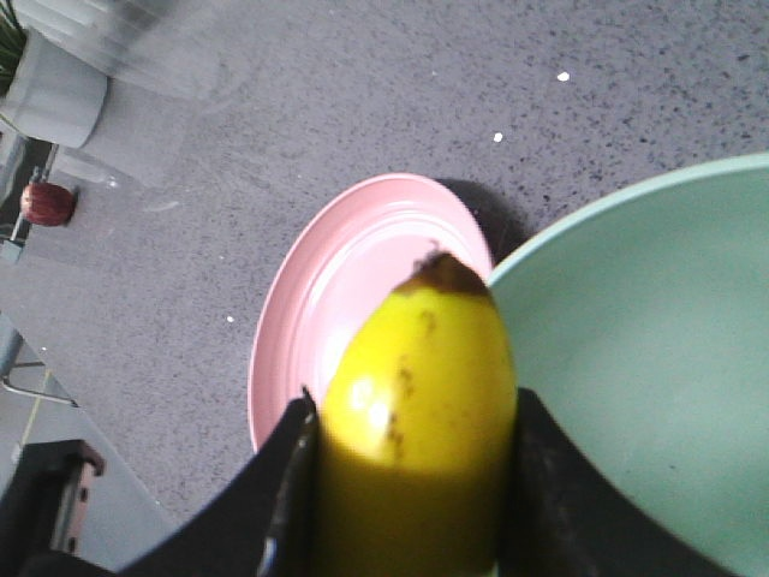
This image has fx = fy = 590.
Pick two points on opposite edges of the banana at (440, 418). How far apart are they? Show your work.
True span ≈ 3.1 cm
Opposite edges: (321, 410), (513, 423)
Span in pixels = √((513 - 321)² + (423 - 410)²) = 192 px
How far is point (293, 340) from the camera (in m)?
0.398
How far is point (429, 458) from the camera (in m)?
0.085
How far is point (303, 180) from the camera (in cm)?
46.2
